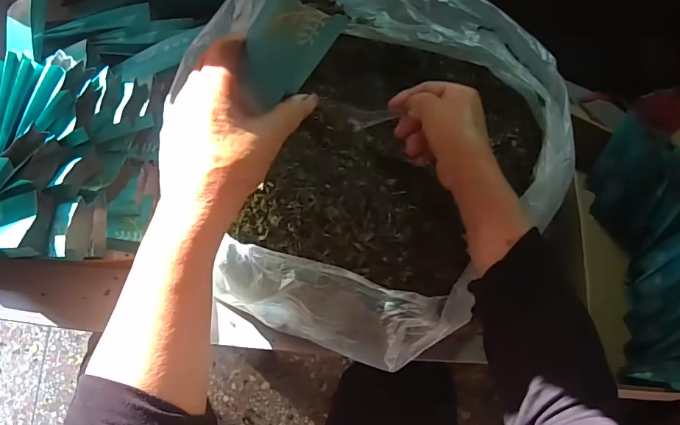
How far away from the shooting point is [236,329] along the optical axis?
0.388 m

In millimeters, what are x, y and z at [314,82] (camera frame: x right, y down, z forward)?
(-22, -137, 464)

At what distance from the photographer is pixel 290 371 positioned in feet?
2.987

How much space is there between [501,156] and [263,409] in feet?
2.300

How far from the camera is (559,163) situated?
0.404m

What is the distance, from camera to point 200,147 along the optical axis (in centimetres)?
26.6

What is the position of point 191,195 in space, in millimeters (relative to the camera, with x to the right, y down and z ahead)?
(-88, -11, 261)

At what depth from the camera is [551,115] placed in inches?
16.29

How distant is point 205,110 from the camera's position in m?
0.269

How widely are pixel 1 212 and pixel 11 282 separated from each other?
0.239ft

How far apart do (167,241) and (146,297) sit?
36 millimetres

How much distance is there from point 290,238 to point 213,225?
0.317 ft

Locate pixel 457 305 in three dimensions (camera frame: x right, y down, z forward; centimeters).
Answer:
(10.1, 7.4, 36.7)

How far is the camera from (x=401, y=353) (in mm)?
362

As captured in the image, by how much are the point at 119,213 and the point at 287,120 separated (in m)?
0.185

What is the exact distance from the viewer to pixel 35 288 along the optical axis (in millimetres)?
356

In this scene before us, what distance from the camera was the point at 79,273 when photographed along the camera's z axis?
361 mm
